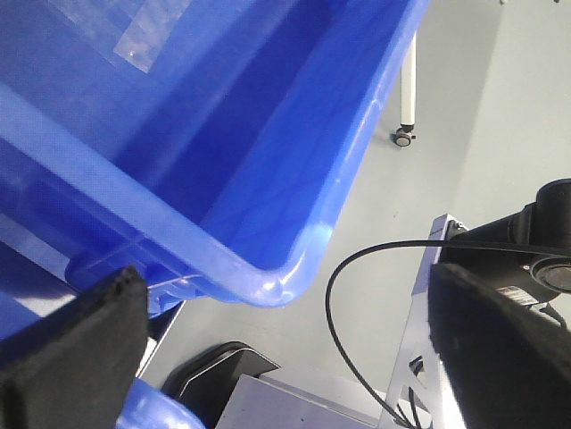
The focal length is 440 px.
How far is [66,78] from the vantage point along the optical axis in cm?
32.5

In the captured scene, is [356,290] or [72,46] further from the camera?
[356,290]

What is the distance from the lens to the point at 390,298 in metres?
1.411

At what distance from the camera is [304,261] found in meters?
0.196

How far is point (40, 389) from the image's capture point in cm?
6.5

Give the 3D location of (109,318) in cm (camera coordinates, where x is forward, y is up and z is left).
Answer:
(8.2, -2.3, 3.3)

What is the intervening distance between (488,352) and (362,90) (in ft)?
0.677

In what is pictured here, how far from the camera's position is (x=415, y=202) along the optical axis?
163.2 centimetres

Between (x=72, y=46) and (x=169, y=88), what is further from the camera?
(x=169, y=88)

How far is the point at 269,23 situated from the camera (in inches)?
18.20

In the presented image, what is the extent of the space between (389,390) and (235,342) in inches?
24.29

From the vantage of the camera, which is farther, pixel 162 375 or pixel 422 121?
pixel 422 121

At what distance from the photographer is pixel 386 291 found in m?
1.413

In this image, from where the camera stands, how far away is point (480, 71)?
7.030 feet

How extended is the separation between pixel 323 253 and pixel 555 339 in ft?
0.433

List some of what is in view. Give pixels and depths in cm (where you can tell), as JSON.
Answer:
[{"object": "pale grey floor", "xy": [500, 116], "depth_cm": 209.7}, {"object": "black cable", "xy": [328, 296]}]

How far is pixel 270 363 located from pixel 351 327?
0.343 metres

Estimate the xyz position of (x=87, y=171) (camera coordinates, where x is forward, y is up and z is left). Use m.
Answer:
(0.153, 0.008, 0.069)
